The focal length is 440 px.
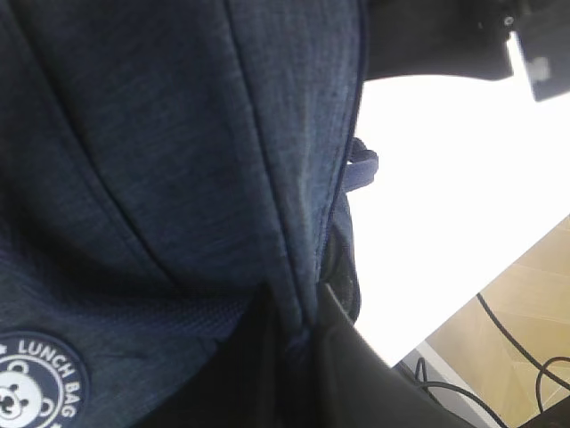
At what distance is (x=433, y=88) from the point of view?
32.9cm

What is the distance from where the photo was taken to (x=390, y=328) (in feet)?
1.08

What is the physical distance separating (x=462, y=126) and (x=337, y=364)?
303 mm

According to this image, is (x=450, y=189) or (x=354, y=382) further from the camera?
(x=450, y=189)

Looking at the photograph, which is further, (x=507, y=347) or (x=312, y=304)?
(x=507, y=347)

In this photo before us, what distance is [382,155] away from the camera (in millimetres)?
317

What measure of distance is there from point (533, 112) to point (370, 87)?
0.498ft

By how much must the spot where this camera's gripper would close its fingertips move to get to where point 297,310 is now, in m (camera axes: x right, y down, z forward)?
(0.000, -0.012, -0.029)

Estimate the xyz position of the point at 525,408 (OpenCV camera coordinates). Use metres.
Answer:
(0.725, 0.632, 1.335)

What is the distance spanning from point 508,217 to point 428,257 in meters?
0.08

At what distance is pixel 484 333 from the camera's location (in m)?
1.27

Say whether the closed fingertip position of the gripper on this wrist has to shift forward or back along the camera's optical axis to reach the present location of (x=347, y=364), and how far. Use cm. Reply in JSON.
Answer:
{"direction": "back", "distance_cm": 4.1}

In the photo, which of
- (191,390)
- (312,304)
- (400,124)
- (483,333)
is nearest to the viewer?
(191,390)

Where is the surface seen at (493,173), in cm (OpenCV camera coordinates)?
(16.7, -2.1, 35.2)

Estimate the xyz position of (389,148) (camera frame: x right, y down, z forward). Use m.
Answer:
(0.076, -0.037, 0.319)

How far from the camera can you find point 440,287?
0.34 m

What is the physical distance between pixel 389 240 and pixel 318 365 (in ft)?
0.83

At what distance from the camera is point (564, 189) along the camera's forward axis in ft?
1.25

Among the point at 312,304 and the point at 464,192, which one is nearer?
the point at 312,304

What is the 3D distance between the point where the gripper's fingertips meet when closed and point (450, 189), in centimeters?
25.6

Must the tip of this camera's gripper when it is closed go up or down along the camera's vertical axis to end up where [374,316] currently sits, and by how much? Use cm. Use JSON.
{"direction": "down", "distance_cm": 5.0}

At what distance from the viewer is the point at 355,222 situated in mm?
313

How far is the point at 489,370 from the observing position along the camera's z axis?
4.218ft

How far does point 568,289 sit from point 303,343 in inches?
61.45

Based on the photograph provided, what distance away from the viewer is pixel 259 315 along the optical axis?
9.7cm

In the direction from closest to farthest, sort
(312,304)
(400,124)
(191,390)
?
(191,390)
(312,304)
(400,124)

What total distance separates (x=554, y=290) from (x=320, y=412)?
5.017 ft
